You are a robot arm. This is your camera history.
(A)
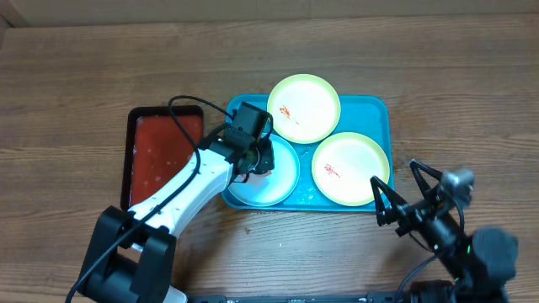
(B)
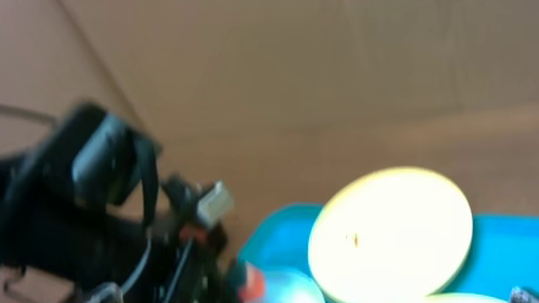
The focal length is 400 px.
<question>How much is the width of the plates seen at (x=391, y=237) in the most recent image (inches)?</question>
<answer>7.2 inches</answer>
